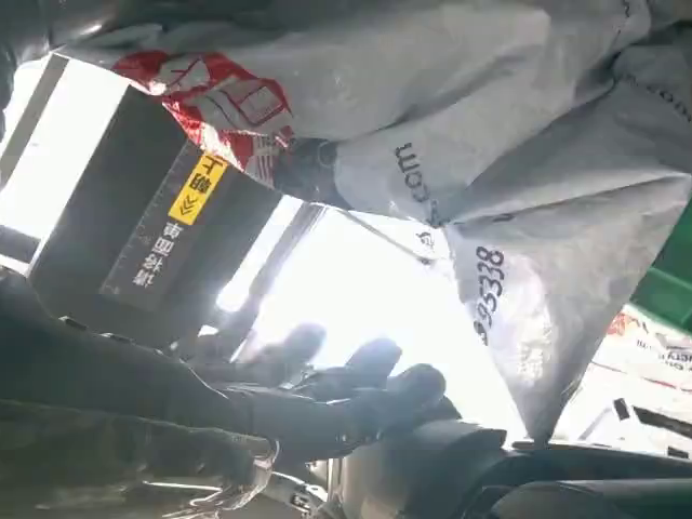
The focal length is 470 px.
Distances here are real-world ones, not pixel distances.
Quick check: how far is the spot at pixel (102, 173) from the spot at pixel (151, 188)? Reply in plain English.
Answer:
~3.6 centimetres
If you stretched a string from the spot at pixel (122, 190) straight to the spot at pixel (238, 245), how long would it be? Reply in plain English.
Answer:
Close to 10.0 centimetres.
Compute the depth of the spot at pixel (167, 240) in camera coordinates. Reply in plain English.
Answer:
36.4 centimetres or so.
